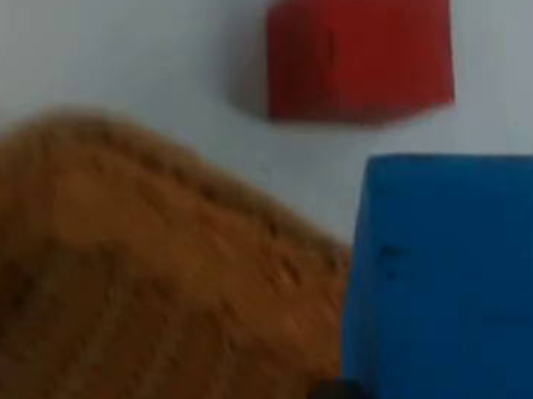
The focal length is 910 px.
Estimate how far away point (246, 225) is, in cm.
26.9
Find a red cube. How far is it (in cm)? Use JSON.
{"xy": [361, 39], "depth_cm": 30.8}
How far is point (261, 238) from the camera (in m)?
0.270
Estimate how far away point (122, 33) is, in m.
0.334
